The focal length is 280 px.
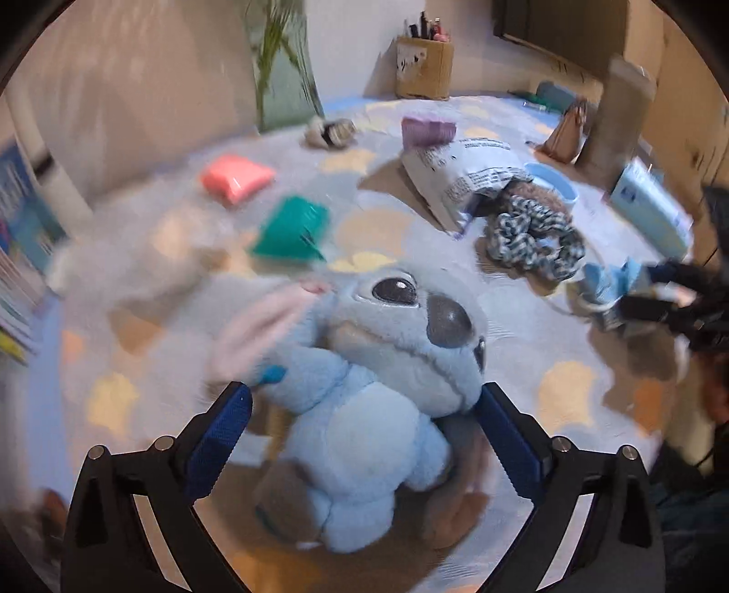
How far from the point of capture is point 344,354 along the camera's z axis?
0.324 ft

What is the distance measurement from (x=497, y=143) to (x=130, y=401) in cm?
33.3

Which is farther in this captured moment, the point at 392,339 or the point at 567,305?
the point at 567,305

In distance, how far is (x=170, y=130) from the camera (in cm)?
26.4

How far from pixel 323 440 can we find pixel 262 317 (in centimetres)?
6.7

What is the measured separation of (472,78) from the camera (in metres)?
0.44

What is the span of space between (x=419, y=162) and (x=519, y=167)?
0.08 meters

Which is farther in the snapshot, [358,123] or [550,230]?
[358,123]

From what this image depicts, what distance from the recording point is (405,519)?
0.10 m

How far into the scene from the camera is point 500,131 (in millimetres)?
308

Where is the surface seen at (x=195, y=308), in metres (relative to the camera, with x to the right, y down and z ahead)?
(-0.110, 0.002, 0.163)

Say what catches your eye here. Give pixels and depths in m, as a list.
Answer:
- blue plush toy [364, 410]: 0.085 m

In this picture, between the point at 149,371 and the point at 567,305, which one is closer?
the point at 149,371

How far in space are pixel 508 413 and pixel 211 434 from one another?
0.10 m

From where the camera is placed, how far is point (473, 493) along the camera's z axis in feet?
0.34

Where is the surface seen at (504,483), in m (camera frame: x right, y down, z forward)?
(0.072, 0.090, 0.107)

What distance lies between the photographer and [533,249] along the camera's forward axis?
0.16m

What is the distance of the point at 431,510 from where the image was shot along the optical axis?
100mm
